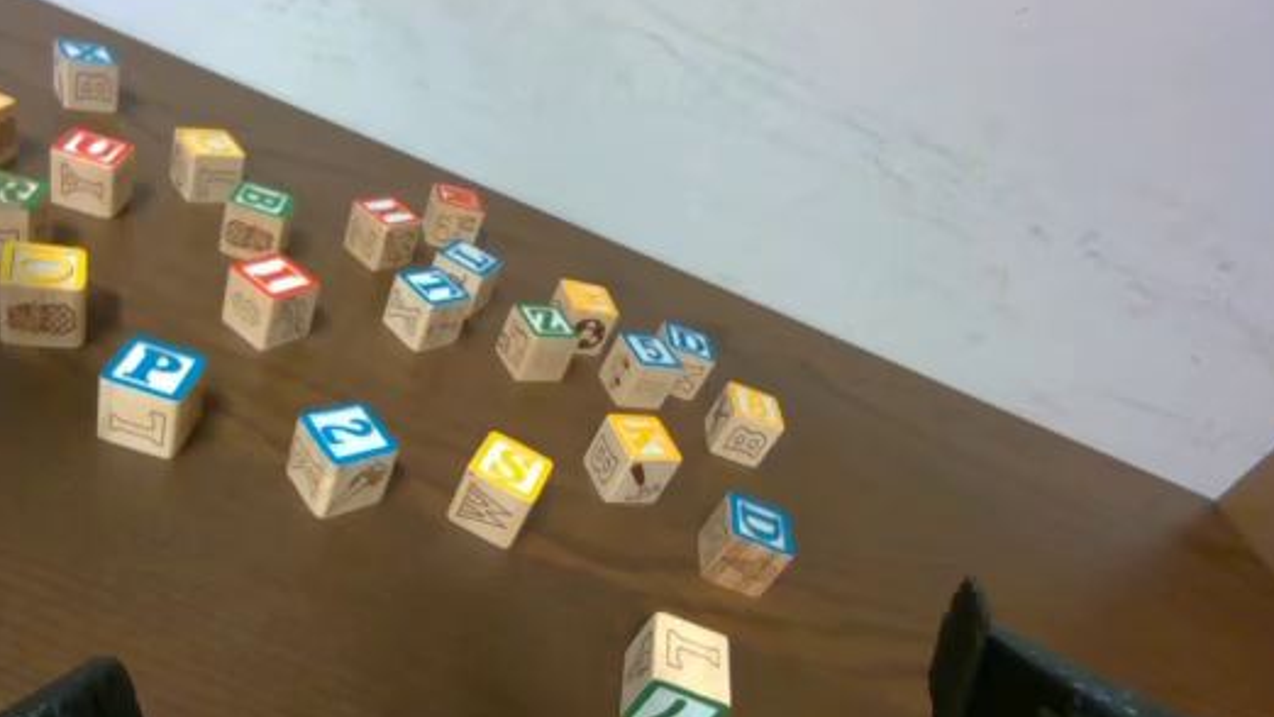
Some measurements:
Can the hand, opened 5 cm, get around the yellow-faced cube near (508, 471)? yep
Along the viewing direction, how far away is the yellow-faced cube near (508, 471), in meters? 0.319 m
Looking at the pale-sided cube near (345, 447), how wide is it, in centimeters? 4.3 cm
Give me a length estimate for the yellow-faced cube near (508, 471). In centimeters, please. 4.1 cm
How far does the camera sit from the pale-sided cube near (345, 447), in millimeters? 297 mm
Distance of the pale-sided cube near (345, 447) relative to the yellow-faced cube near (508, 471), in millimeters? 66 mm
